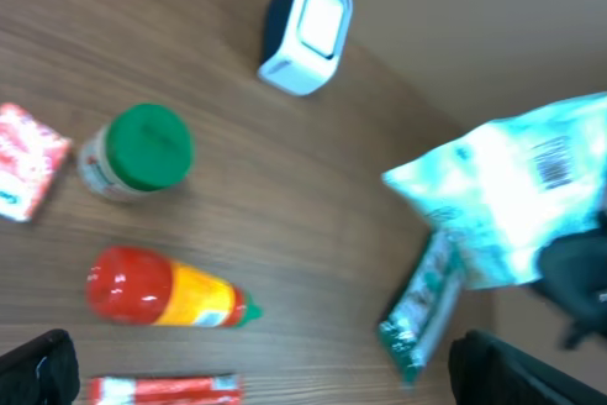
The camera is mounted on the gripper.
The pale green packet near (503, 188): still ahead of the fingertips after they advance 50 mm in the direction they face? yep
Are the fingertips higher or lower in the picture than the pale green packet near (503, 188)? lower
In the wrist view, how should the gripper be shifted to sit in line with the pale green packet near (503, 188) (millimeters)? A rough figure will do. 103 mm right, 4 mm up
